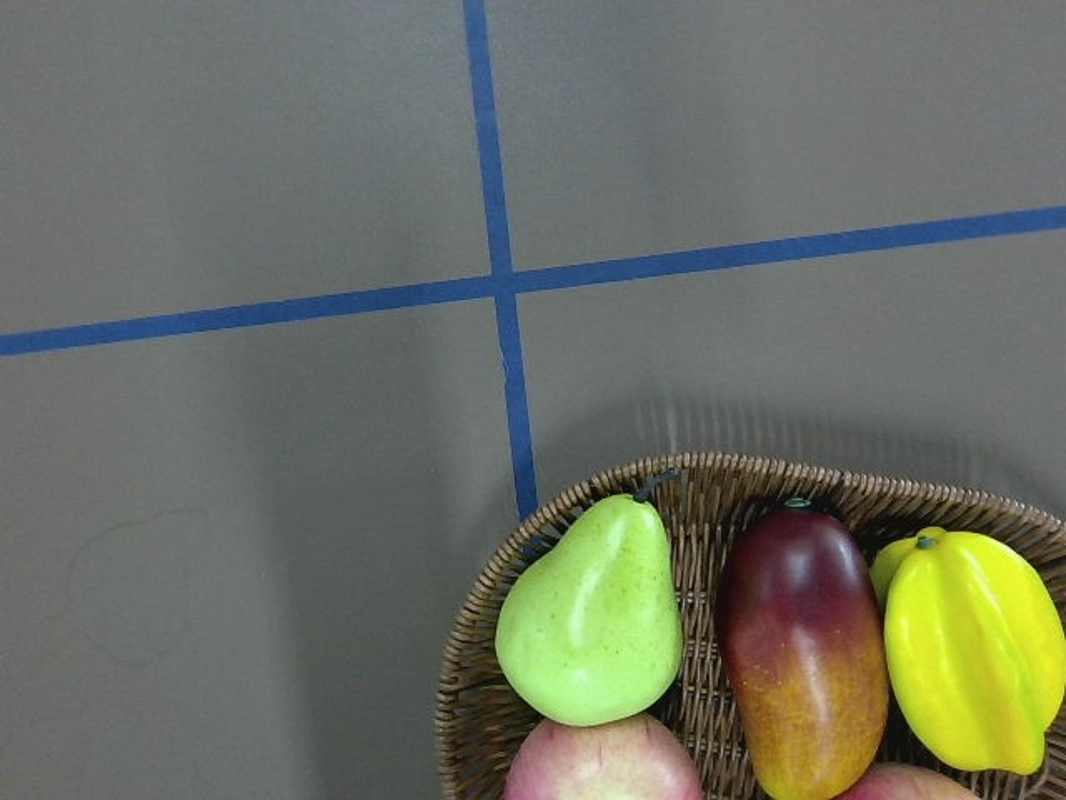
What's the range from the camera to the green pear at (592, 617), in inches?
Approximately 11.5 inches.

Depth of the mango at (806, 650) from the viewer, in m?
Approximately 0.295 metres.

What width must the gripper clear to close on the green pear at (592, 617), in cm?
Approximately 6.8 centimetres.

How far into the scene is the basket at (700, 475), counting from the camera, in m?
Approximately 0.324 metres.

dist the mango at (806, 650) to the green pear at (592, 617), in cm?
Approximately 8.4 centimetres.

